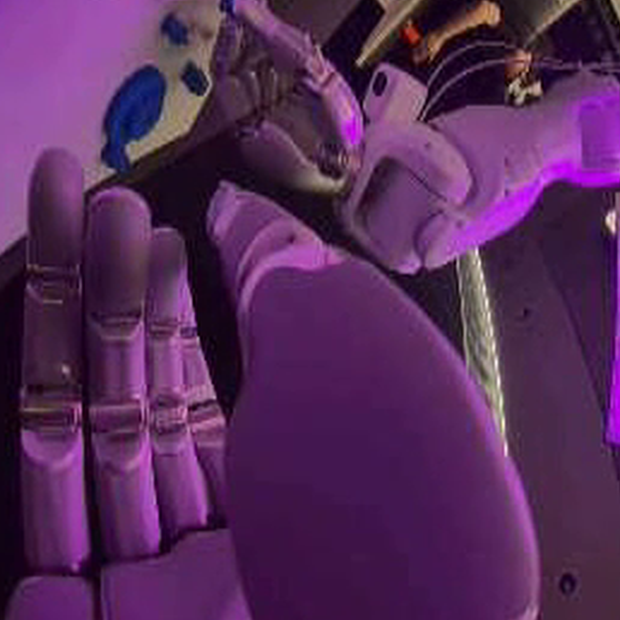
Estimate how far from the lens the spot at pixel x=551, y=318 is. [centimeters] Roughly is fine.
About 174 cm from the camera.
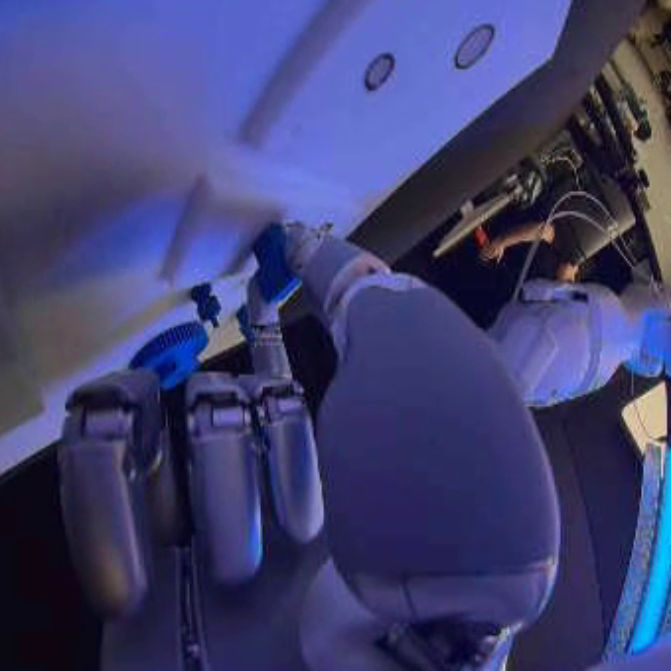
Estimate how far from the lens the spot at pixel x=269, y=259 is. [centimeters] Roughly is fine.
About 12 cm from the camera.
